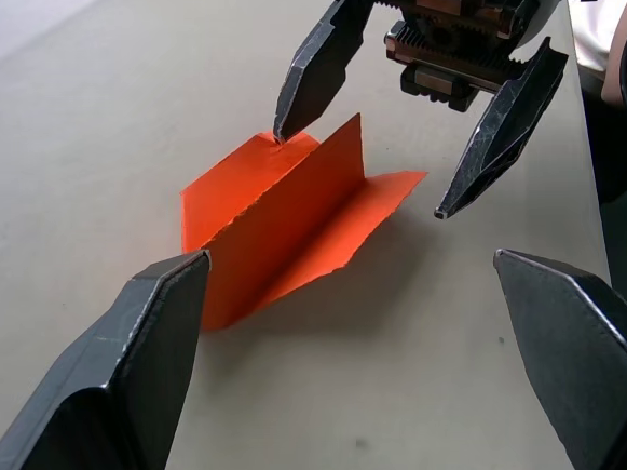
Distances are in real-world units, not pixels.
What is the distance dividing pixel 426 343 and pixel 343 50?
0.434 feet

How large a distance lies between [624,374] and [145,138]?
0.693 ft

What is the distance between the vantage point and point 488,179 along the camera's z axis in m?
0.139

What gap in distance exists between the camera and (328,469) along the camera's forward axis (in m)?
0.142

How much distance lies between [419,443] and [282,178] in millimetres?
109

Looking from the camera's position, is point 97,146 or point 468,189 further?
point 97,146

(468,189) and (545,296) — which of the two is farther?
(468,189)

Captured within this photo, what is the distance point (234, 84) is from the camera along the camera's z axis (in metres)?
0.252

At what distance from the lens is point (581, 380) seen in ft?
0.227

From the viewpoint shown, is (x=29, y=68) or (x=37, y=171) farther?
(x=29, y=68)

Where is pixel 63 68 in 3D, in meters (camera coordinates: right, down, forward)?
(-0.135, -0.090, 0.231)

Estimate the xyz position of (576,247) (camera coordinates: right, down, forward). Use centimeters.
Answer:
(14.4, 0.7, 22.9)

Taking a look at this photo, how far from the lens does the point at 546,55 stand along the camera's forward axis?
5.78 inches

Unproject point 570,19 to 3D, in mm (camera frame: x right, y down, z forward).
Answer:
(254, -212, 412)

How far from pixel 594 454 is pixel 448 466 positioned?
0.097m

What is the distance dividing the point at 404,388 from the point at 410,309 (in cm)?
3.6

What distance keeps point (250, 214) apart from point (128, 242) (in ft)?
0.204

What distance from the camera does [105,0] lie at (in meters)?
0.278

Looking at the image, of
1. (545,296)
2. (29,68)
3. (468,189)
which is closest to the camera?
(545,296)

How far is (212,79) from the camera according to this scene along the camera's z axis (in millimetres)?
251

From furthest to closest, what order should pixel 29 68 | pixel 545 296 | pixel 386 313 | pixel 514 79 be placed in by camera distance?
1. pixel 29 68
2. pixel 386 313
3. pixel 514 79
4. pixel 545 296

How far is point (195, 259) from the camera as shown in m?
0.091

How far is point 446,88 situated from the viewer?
17.9 centimetres
